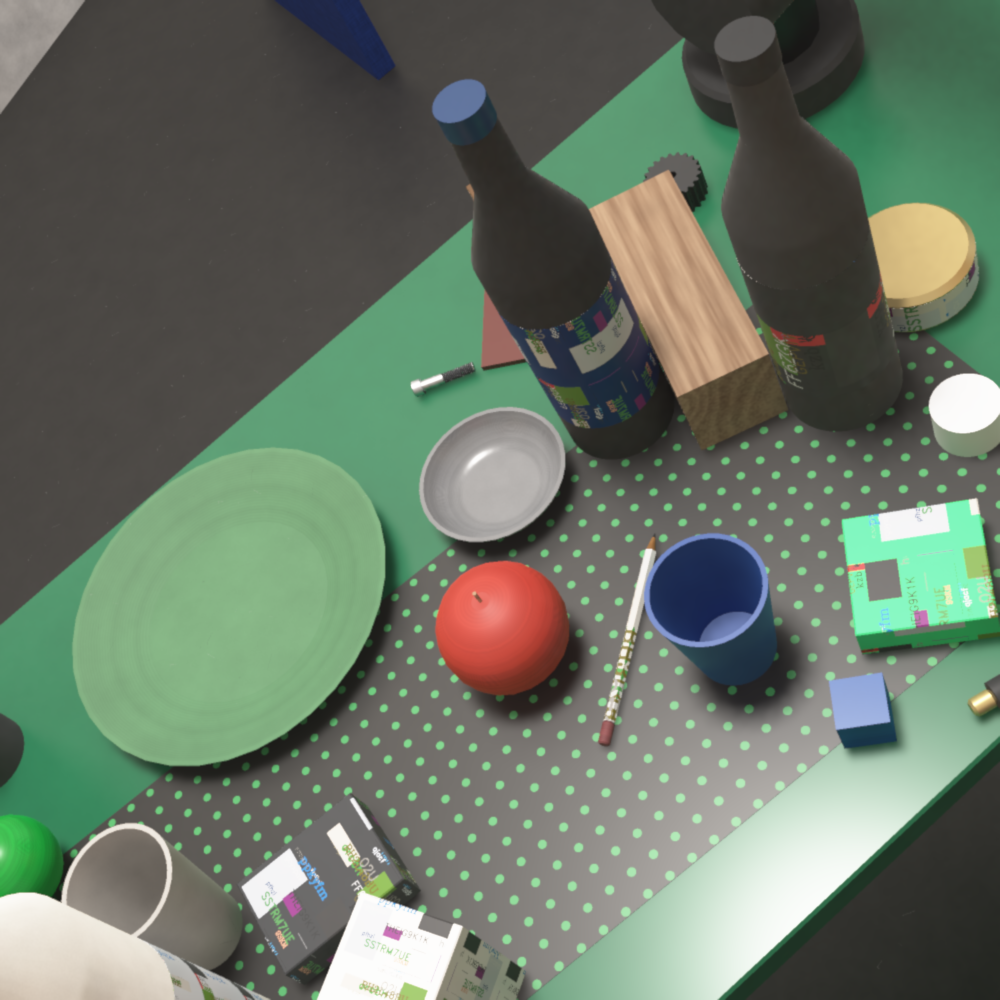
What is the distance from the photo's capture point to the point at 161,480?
2383 mm

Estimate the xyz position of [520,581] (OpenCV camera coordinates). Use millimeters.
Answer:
(12, 49, 880)

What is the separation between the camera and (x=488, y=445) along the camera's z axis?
102.1cm

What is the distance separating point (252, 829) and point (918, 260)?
1.844 ft

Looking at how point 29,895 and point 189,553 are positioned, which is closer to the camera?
point 29,895

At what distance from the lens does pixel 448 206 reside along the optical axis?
8.093ft

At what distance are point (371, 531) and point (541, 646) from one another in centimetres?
18.4

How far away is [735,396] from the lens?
93.0 cm

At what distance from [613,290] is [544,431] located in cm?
15.0

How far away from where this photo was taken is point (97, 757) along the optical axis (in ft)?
3.327

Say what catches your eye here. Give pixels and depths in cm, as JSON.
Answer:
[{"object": "box", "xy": [323, 886], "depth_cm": 87.3}, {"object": "pencil", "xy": [627, 646], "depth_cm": 90.4}]

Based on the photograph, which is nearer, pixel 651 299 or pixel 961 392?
pixel 961 392

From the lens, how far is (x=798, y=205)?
0.771 meters

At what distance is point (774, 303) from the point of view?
2.740 feet

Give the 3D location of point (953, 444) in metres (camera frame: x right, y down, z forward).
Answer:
(0.275, -0.034, 0.888)

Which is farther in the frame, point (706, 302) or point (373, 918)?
point (706, 302)

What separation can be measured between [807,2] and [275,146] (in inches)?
71.19

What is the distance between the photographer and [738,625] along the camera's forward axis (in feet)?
2.913
